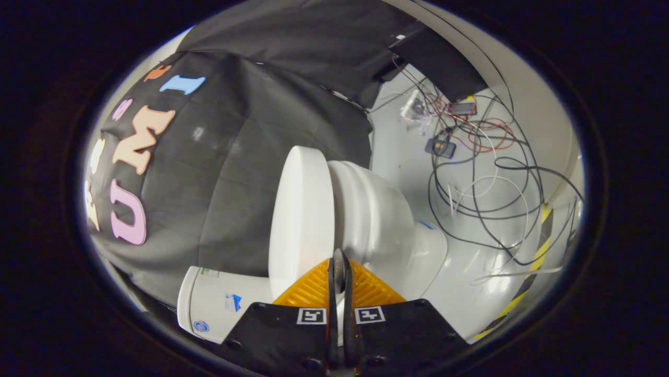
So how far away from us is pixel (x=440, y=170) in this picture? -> 46.7 centimeters
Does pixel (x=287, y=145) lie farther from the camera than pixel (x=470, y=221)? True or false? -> true
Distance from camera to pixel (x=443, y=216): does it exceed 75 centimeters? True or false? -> false
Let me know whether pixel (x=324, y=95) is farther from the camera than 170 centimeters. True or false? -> false
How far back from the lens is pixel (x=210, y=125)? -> 54.3 centimeters
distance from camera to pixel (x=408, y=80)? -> 65.1 centimeters
